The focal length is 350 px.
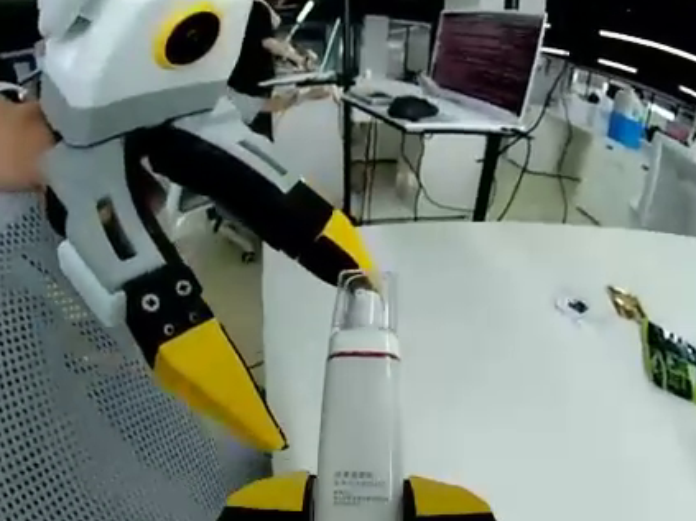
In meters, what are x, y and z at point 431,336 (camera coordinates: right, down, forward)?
(0.075, 0.067, 0.299)

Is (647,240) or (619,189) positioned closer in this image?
(647,240)

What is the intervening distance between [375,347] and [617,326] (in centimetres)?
36.2

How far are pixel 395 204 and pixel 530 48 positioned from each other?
168.9 cm

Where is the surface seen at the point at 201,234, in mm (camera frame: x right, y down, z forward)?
(-884, -184, 1985)

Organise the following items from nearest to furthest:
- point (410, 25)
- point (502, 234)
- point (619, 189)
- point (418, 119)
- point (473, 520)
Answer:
point (473, 520), point (502, 234), point (418, 119), point (619, 189), point (410, 25)

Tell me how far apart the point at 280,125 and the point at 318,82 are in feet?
1.40

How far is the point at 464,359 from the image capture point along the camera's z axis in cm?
27.5

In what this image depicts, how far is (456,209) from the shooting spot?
2.15 meters

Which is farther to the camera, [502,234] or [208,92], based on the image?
[502,234]

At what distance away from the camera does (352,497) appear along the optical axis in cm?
8.5

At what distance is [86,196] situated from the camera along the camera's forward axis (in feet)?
0.31

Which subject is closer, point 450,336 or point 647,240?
point 450,336

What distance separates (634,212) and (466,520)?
1349 mm

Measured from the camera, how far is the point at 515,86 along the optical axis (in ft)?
1.77

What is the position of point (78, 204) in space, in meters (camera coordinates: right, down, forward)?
(-0.090, -0.024, 0.091)

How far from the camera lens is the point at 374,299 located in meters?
0.14

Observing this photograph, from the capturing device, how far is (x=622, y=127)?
1.96 meters

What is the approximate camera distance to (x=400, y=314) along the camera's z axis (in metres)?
0.32

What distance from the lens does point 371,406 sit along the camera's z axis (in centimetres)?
10.6

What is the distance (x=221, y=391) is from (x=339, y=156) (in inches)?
67.79

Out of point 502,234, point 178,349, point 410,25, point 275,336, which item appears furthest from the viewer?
point 410,25

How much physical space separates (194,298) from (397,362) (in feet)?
0.24
